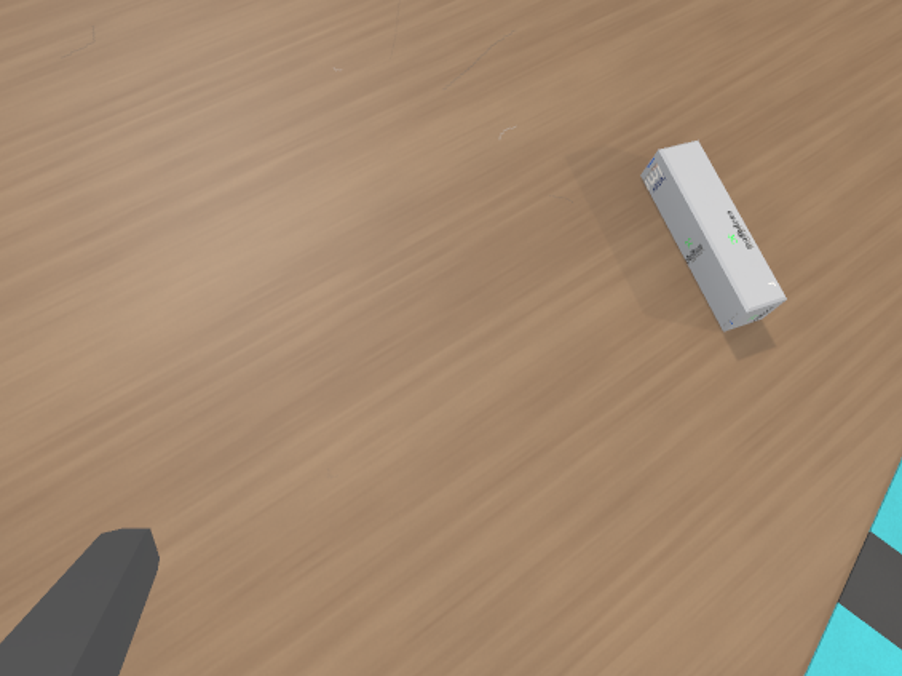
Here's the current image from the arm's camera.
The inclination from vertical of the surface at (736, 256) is 90°.
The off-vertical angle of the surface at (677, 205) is 1°.
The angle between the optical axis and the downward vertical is 27°.
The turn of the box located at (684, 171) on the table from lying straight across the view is 68°.
